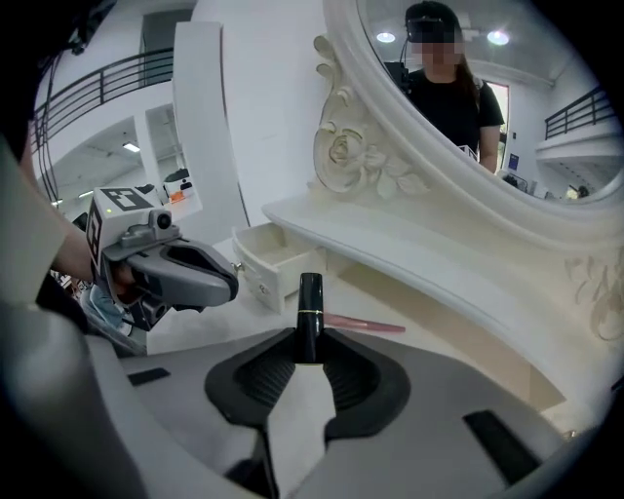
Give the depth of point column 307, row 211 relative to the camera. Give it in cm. 24.5
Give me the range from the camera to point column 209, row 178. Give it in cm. 60.3
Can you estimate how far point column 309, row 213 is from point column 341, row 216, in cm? 5.3
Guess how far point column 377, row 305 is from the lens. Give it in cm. 19.7
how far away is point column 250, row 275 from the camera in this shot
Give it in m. 0.195
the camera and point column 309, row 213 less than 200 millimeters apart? no
